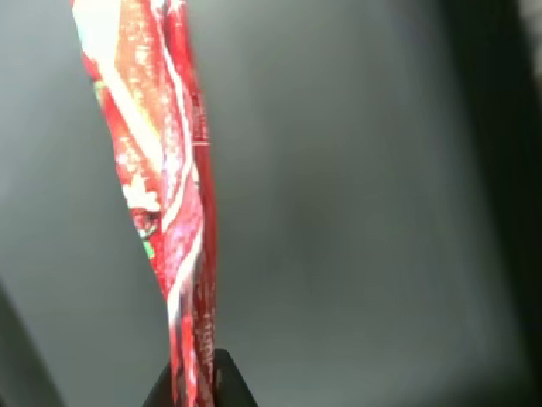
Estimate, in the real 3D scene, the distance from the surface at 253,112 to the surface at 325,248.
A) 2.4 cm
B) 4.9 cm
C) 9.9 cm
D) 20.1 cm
B
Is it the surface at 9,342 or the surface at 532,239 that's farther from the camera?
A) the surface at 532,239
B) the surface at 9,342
A
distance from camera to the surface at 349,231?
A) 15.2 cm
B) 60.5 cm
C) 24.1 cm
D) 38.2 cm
A
